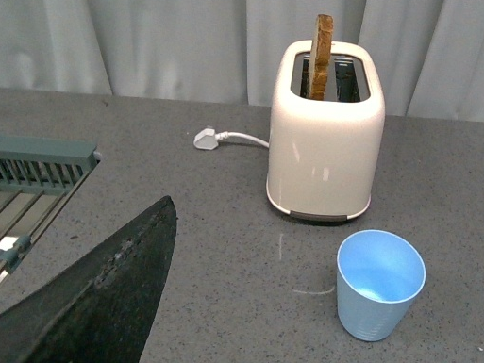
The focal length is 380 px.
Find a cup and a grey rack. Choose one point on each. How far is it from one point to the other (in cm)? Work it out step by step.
Cup: pixel (381, 275), depth: about 37.5 cm
Grey rack: pixel (39, 172), depth: about 57.9 cm
Difference in the image plane: about 49.2 cm
Depth difference = 57.9 - 37.5 = 20.4 cm
Total distance = sqrt(difference in the image plane^2 + depth difference^2) = sqrt(49.2^2 + 20.4^2) = 53.3 cm
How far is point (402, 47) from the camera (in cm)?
65.5
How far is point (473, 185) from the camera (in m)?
0.560
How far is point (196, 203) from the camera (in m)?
0.497
